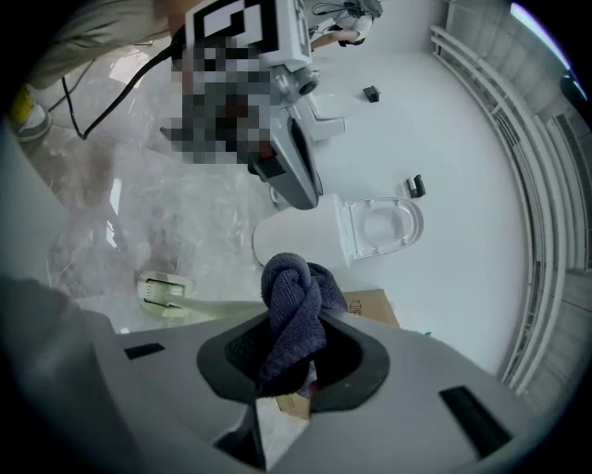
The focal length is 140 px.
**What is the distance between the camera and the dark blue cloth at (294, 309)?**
Approximately 3.3 inches.

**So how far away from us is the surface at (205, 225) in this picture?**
Approximately 18.3 inches.

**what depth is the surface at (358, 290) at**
Approximately 45.3 inches.

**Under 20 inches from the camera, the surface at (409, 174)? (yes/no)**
No.

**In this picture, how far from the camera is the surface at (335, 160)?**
Approximately 47.7 inches.

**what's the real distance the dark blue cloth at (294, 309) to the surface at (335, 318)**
Approximately 1.1 inches.

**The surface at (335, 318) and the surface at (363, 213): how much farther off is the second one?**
Approximately 30.1 inches.

